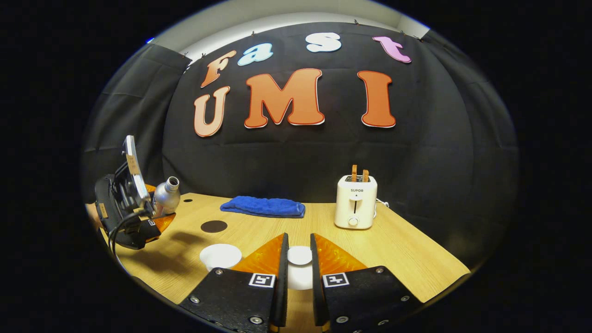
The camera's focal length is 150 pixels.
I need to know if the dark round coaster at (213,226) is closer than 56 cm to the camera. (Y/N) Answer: Y
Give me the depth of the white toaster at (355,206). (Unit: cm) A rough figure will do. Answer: Maybe 38 cm.
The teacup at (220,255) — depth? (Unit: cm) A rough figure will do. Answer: It's 20 cm away.
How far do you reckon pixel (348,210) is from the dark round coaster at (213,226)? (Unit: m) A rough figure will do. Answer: I get 0.44 m.
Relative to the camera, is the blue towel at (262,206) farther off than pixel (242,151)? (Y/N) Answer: N
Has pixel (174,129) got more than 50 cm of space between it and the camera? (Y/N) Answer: Y
